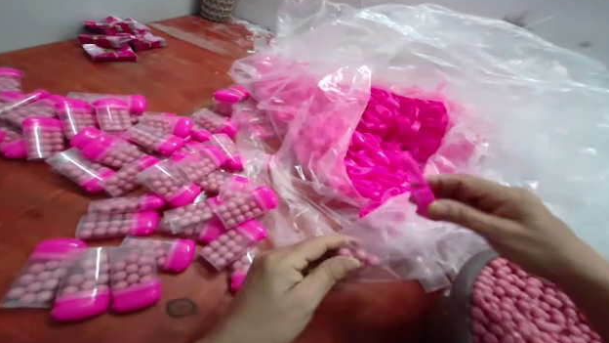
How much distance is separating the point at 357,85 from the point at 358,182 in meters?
0.182

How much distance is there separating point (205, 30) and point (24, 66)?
0.408m

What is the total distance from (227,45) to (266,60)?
0.897 ft

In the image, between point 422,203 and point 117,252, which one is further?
point 117,252

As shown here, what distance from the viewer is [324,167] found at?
1.396 ft

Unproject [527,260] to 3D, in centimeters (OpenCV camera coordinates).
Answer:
(15.4, 8.0, 22.1)

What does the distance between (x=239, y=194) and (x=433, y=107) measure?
423mm

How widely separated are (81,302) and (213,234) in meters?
0.126

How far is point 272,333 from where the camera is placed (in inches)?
8.53

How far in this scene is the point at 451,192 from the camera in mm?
257

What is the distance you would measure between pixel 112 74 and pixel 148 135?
232 millimetres

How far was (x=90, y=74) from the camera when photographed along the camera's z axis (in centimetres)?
50.0

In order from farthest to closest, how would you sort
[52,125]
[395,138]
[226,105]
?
[395,138] → [226,105] → [52,125]

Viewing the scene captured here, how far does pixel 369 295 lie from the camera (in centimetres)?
38.7

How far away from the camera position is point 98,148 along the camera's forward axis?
0.363 meters

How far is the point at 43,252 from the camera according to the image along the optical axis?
1.016 feet

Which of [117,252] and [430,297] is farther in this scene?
[430,297]

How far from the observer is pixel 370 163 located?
0.482 m

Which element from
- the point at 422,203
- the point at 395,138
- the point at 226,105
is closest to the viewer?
the point at 422,203

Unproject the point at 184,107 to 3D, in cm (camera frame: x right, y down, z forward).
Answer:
(-20.4, -14.4, 50.5)

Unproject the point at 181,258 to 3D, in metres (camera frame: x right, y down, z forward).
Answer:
(-0.125, 0.115, 0.338)

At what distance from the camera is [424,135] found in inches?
21.04

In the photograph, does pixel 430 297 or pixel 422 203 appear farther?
pixel 430 297
